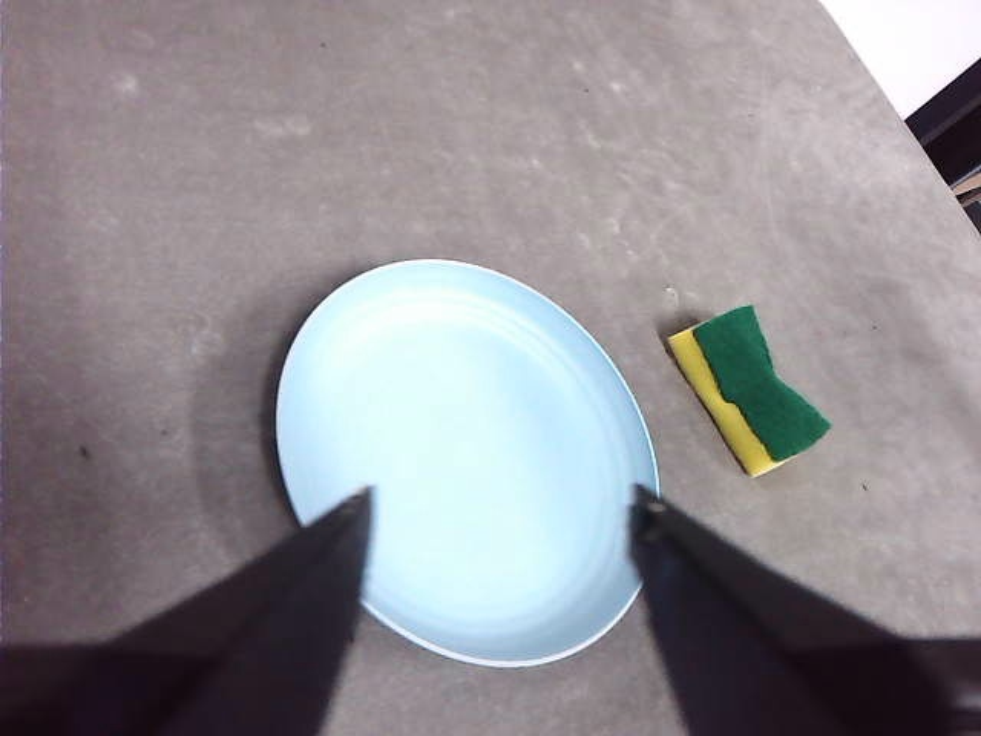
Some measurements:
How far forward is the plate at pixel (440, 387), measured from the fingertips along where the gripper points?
21.3 cm
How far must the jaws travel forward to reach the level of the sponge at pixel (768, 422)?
28.3 cm
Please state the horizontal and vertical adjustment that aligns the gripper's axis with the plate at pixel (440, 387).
left by 3.1 cm; down by 6.1 cm
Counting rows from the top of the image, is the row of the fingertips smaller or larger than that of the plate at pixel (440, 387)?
larger
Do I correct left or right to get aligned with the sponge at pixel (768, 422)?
right
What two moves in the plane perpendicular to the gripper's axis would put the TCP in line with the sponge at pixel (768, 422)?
right by 16.7 cm; down by 11.3 cm
